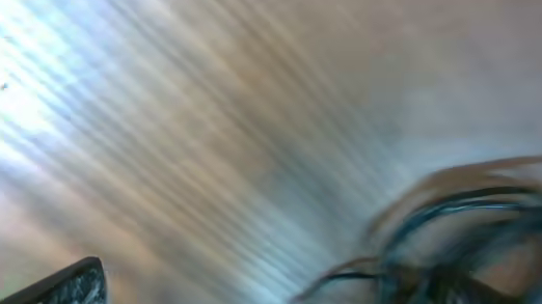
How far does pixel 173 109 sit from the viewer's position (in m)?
0.131

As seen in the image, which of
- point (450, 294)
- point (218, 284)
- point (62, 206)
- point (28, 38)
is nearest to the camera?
point (450, 294)

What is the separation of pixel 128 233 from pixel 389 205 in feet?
0.406

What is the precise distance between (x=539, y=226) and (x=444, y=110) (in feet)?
0.316

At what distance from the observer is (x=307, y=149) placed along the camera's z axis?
14.4cm

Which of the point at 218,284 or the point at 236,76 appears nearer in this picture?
the point at 236,76

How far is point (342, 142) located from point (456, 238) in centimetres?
8.8

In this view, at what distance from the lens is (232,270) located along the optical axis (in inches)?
6.65

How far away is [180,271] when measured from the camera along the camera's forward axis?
16.6cm

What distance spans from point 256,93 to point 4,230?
0.127m

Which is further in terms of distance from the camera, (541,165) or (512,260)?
(512,260)

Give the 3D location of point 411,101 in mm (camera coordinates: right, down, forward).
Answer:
(58, -21, 139)

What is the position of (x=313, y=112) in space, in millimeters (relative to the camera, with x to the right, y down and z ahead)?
(17, -16, 137)

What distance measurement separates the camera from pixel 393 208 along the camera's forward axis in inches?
6.37

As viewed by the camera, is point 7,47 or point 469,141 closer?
point 7,47

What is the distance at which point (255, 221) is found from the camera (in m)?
0.157

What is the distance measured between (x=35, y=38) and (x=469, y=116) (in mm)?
171

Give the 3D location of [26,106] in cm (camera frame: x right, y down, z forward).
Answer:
(-9.1, -1.7, 12.5)

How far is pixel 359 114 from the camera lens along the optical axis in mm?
140

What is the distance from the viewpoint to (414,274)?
0.600ft

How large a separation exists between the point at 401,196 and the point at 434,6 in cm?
8.3

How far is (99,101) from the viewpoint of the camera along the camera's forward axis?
12.7 centimetres

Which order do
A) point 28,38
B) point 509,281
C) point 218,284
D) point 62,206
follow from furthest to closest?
point 509,281, point 218,284, point 62,206, point 28,38
